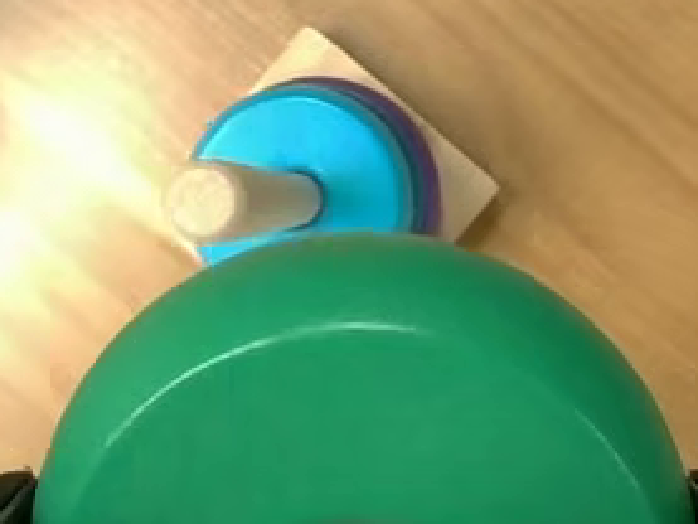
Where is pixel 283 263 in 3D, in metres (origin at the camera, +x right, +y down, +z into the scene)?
(-0.006, 0.000, 0.086)

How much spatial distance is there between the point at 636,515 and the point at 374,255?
0.03 meters

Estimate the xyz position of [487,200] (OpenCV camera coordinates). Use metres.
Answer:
(0.045, -0.021, 0.318)

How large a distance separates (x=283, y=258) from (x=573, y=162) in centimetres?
26.3

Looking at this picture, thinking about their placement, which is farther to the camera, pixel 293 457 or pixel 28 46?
pixel 28 46

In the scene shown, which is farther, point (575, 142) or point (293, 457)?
point (575, 142)

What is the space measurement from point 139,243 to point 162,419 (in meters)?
0.27

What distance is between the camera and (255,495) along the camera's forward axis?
8.0 centimetres

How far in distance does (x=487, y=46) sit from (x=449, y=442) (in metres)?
0.27

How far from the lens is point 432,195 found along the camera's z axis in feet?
0.98

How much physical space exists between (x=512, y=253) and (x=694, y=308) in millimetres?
64

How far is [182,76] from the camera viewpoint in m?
0.34

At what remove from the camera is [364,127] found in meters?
0.26

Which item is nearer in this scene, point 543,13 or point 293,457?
point 293,457

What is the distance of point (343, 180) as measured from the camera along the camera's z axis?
263 millimetres

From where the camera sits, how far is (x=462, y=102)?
33.6 centimetres

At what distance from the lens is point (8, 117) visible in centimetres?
34.8

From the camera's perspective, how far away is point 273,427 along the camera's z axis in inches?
3.09

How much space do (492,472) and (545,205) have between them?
26.6cm

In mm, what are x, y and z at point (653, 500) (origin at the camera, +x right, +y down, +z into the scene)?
(25, 19, 81)

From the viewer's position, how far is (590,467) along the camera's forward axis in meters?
0.08
